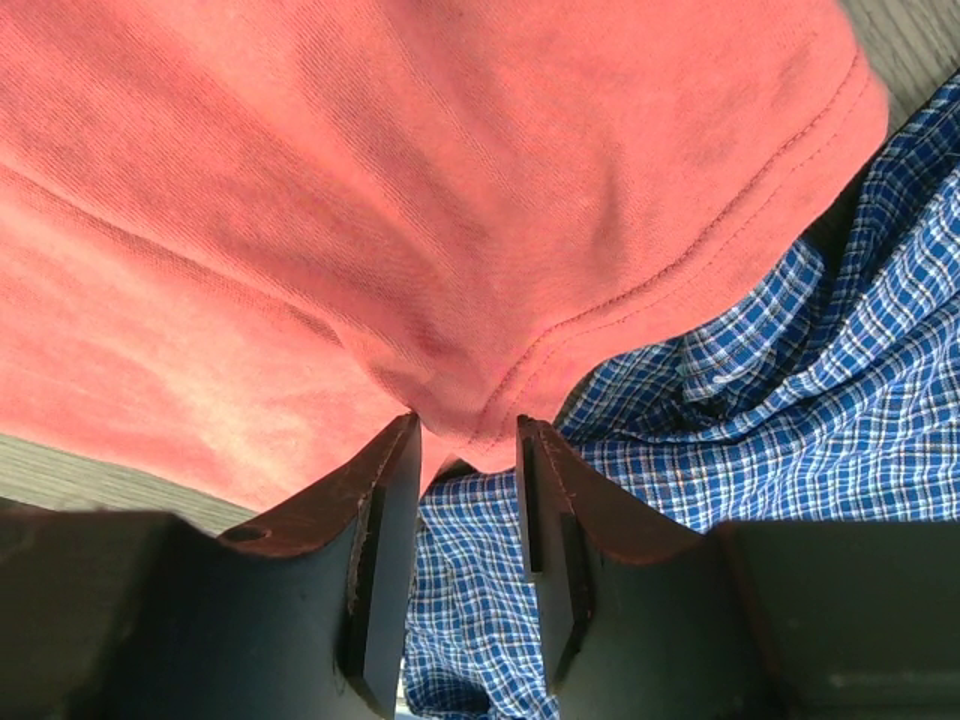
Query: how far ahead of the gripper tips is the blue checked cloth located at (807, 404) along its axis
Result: 1.8 centimetres
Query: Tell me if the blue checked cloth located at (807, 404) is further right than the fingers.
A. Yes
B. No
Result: A
